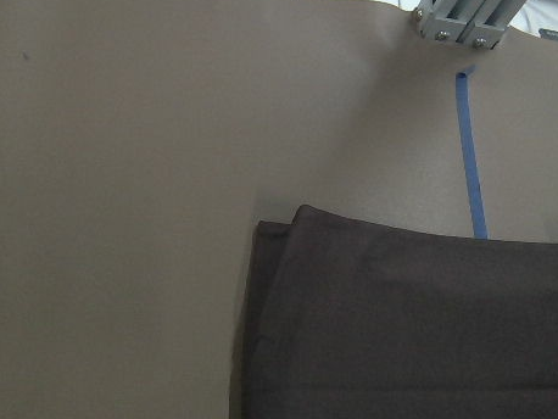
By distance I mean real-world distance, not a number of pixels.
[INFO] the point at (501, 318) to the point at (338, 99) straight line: 192 mm
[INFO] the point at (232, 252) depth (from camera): 354 mm
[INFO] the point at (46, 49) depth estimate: 391 mm
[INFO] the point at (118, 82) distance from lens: 391 mm
